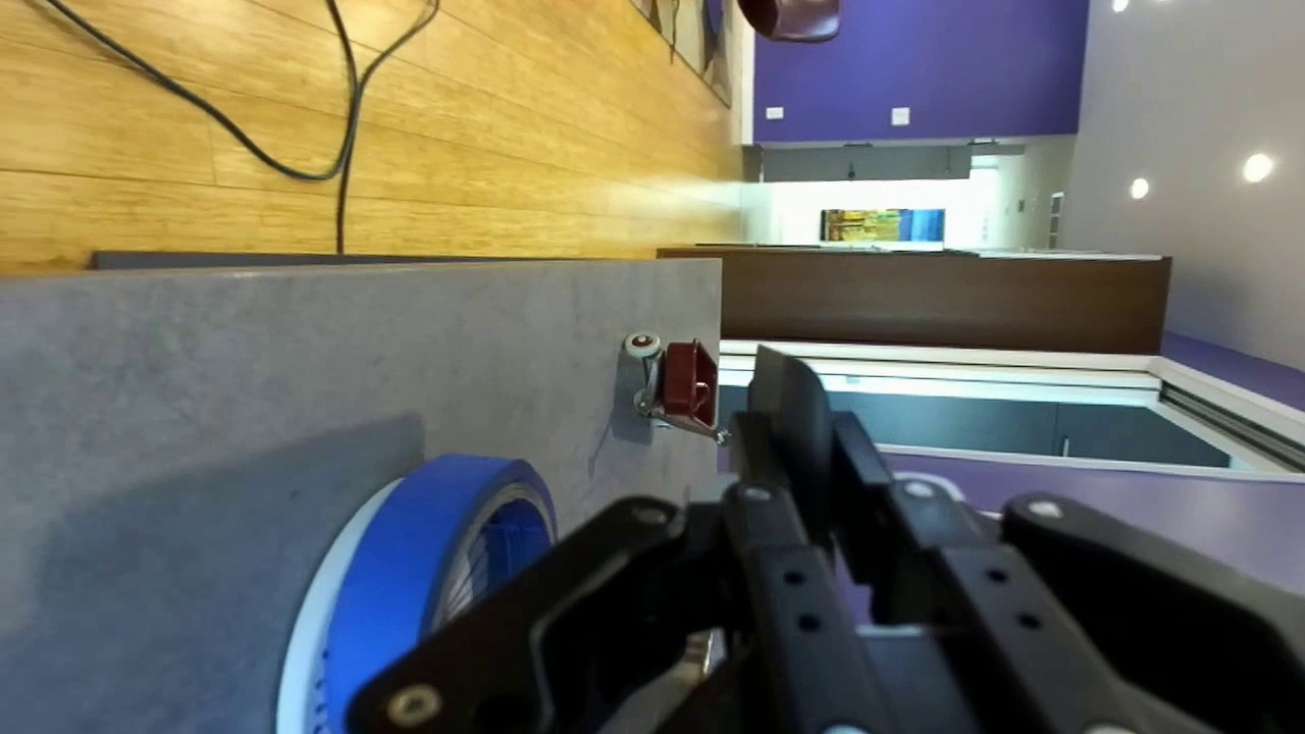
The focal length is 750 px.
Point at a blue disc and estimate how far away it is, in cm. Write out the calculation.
Location: (469, 503)
Edges: (322, 652), (529, 465)
Apparent span = √((529 - 322)² + (652 - 465)²) = 279 px
Real span ≈ 8.2 cm
Distance = focal length · real span / apparent span = 750 · 8.2 / 279 = 22.0 cm
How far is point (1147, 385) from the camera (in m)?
2.854
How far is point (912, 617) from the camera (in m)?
0.107
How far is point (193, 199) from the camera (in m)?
1.037
